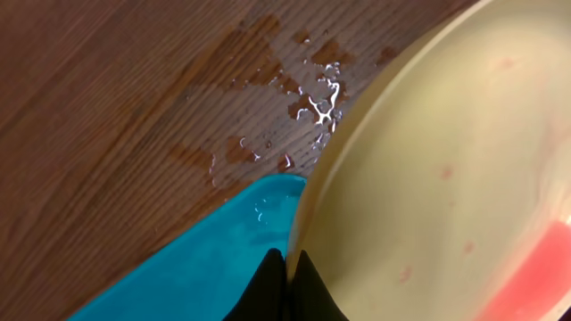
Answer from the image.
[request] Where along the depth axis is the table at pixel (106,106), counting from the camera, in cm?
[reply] 29.4 cm
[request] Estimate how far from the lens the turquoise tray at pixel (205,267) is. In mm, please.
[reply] 265 mm
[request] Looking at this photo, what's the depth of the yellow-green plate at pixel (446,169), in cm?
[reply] 11.2 cm
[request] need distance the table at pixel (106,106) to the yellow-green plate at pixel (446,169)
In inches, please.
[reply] 12.3 in
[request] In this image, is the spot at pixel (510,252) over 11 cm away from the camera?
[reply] Yes
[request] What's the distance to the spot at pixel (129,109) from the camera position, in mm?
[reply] 289 mm
